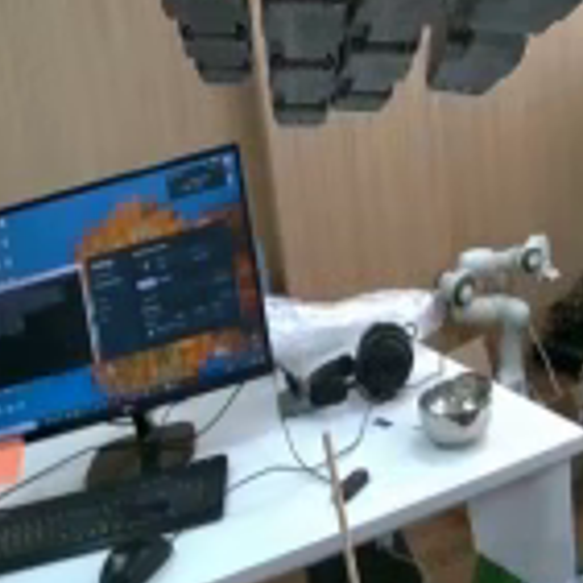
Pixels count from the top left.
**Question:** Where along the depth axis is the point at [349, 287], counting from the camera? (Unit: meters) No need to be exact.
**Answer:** Roughly 2.70 meters

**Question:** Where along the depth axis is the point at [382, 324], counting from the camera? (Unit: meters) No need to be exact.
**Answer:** Roughly 1.09 meters

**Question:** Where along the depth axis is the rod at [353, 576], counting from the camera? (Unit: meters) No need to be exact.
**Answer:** Roughly 0.34 meters

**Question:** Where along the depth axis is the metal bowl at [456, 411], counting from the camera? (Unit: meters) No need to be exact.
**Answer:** Roughly 0.84 meters

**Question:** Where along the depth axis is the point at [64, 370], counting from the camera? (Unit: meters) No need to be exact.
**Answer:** Roughly 1.01 meters

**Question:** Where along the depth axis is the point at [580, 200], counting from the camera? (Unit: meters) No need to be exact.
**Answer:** Roughly 3.07 meters

